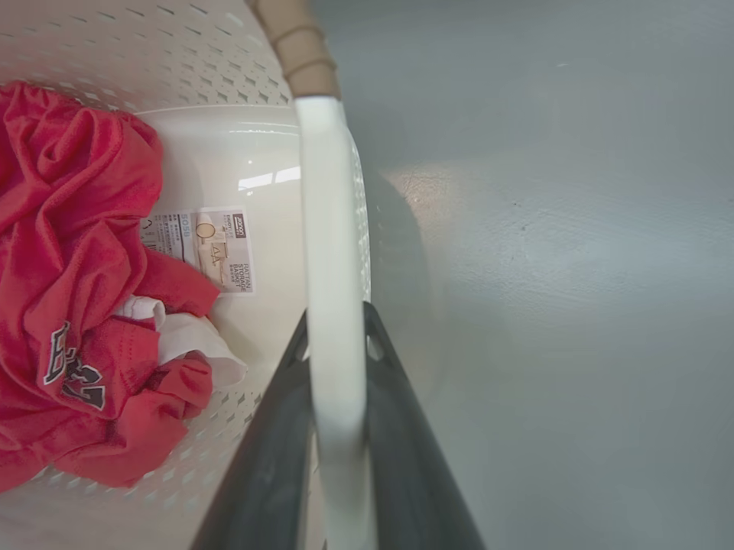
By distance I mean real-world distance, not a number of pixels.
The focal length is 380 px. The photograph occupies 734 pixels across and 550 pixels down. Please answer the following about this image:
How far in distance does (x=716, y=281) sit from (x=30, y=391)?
0.333 m

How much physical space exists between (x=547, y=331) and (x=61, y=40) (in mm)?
267

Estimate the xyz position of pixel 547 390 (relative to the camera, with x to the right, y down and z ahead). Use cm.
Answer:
(10.1, 6.5, 21.1)

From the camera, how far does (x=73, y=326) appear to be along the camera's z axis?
16.5 centimetres

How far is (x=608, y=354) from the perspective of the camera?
203 millimetres

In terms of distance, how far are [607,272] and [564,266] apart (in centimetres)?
2.1

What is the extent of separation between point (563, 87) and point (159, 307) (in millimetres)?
232

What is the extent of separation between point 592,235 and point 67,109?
272 mm

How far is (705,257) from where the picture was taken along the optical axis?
0.620 ft

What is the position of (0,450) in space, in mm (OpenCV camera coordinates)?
(-174, 83, 162)

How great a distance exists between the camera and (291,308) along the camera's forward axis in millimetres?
236

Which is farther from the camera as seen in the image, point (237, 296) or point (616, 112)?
point (237, 296)

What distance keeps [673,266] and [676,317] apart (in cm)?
2.6

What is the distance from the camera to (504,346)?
0.215m

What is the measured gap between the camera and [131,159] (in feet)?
0.629

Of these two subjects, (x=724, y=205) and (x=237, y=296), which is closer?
(x=724, y=205)

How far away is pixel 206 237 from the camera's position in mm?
239

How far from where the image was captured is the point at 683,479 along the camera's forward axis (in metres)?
0.198

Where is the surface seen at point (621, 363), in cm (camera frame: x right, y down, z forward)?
(13.5, 4.8, 20.2)

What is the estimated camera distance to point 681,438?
19.7 cm
